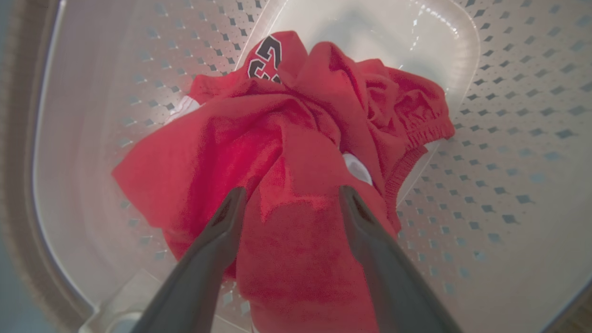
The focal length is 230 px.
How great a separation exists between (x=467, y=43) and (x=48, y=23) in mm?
316

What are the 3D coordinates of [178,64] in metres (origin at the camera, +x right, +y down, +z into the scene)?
(-0.092, -0.079, 0.182)

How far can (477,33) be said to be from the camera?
0.736ft

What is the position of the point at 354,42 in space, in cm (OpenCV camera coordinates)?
(5.7, -12.0, 22.7)

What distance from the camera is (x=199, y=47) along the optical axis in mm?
196

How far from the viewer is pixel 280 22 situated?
0.749 ft

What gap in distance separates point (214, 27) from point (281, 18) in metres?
0.066

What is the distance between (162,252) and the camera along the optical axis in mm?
158

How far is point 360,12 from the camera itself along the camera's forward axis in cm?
21.7

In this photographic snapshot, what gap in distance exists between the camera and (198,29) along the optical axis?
7.37 inches

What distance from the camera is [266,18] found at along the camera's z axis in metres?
0.225

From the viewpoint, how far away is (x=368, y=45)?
0.746 feet

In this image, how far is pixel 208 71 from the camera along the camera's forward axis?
213 millimetres

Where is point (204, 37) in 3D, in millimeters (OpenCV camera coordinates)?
(-76, -108, 196)
